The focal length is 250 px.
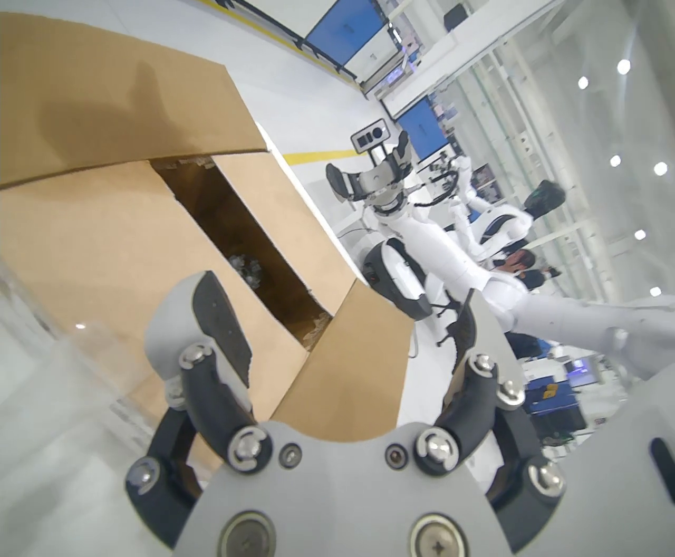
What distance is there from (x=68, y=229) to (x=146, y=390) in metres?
0.110

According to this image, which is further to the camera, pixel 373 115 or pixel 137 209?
pixel 373 115

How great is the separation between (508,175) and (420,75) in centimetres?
291.1

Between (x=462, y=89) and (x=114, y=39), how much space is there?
7002 millimetres

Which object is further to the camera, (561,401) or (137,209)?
(561,401)

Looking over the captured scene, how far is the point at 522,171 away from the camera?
545.8cm

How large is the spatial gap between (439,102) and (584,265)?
4.833m

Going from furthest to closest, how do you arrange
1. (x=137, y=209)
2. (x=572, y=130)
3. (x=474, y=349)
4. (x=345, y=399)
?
(x=572, y=130)
(x=345, y=399)
(x=137, y=209)
(x=474, y=349)

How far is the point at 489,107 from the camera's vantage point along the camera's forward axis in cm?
523.2

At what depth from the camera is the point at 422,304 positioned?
6.452 ft

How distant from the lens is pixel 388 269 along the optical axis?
1906 millimetres

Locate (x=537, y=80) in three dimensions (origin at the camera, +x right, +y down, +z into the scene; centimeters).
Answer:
(384.9, -397.8, 463.7)

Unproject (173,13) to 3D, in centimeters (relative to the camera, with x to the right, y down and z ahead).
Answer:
(-118.3, -182.9, 155.1)

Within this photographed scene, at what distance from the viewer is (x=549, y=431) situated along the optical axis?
2.775 metres

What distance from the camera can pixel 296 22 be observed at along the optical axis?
274.8 centimetres

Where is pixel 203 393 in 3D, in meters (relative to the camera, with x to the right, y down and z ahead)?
(-0.039, 0.032, 0.069)

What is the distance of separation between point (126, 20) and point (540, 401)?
494.7 centimetres

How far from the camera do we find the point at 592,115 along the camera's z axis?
14.454 ft

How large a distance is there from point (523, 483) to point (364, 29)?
4929mm

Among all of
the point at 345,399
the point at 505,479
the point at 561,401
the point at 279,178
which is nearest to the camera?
the point at 505,479

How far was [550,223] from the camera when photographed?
529.6 centimetres

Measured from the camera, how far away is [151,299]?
6.63 inches
